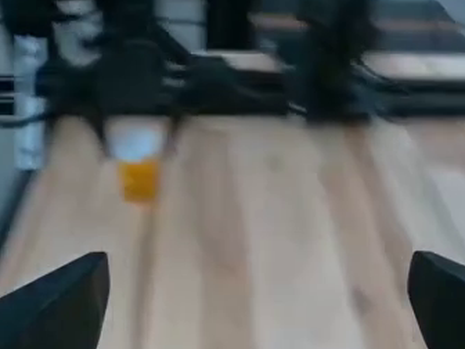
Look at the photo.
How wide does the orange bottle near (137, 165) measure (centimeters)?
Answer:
4.0
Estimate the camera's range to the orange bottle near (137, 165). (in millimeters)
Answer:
453
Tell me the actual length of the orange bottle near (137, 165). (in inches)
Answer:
3.1
